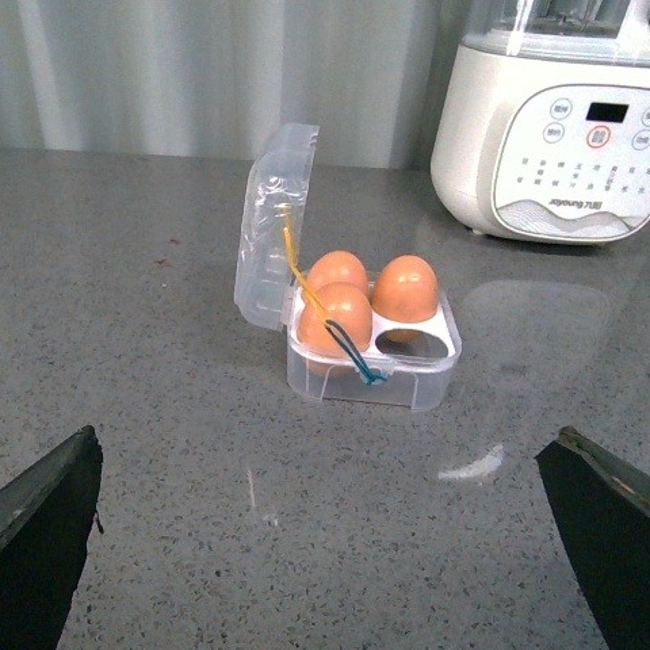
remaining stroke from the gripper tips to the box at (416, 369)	17 cm.
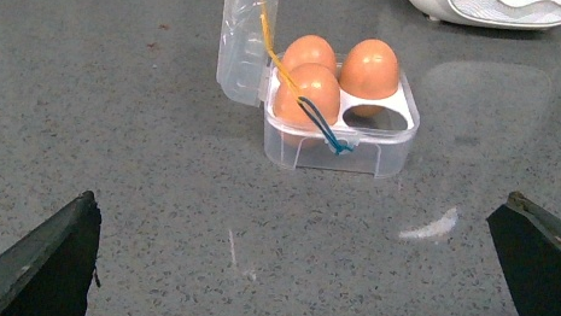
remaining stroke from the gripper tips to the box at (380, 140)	17 cm.
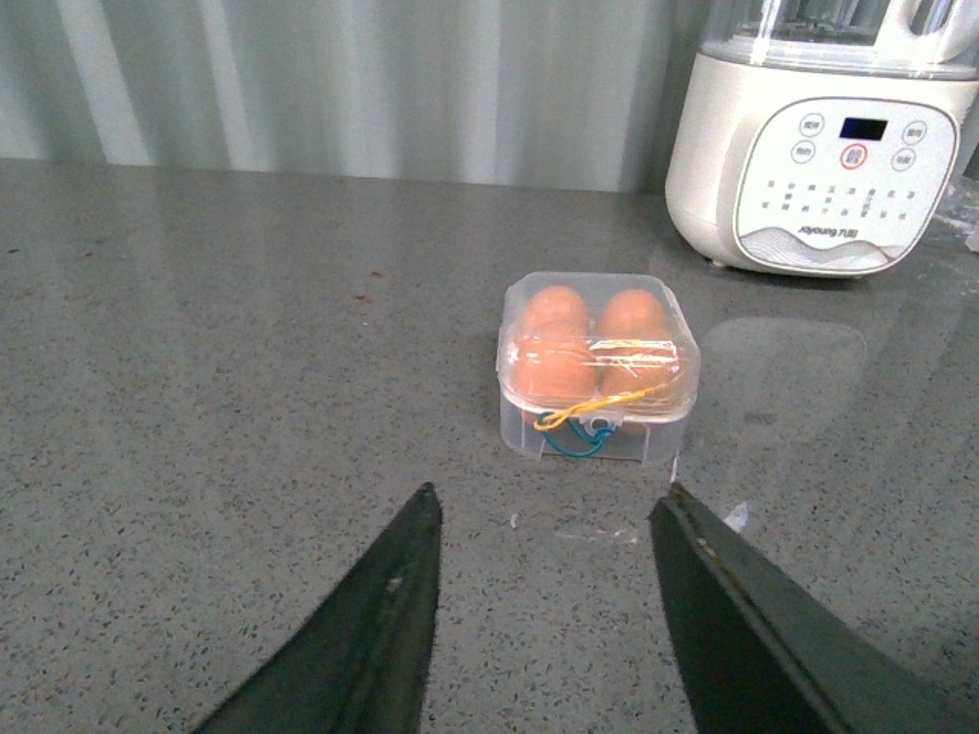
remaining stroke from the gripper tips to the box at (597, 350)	19 cm.
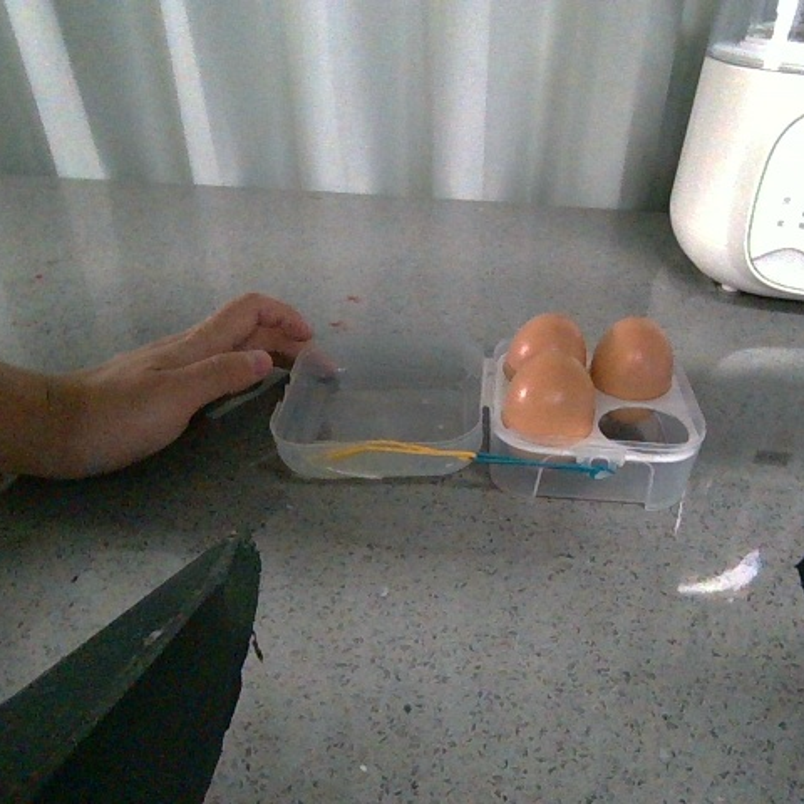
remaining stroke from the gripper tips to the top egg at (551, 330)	24 cm.
